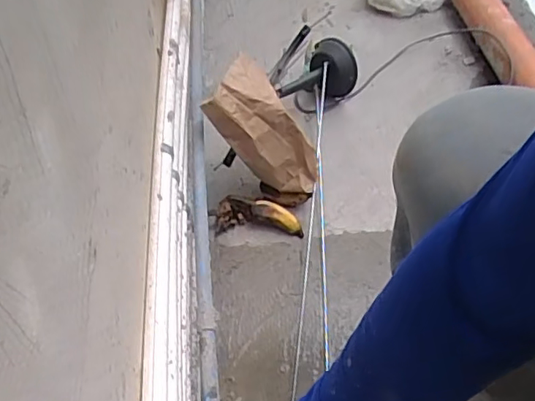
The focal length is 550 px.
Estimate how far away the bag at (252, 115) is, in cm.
92.4
